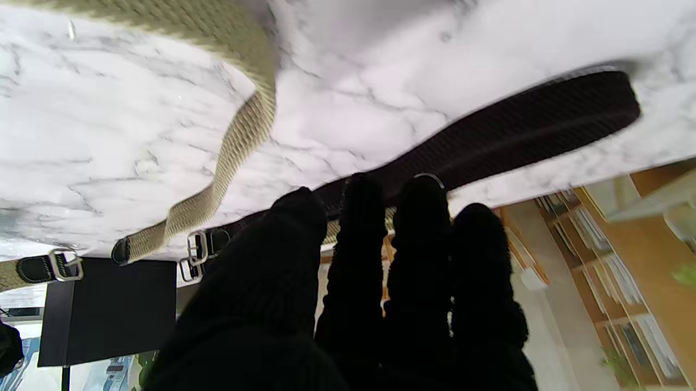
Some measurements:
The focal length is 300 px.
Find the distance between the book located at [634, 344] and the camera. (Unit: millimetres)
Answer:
555 mm.
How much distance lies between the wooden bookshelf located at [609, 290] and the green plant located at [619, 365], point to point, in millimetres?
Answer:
141 mm.
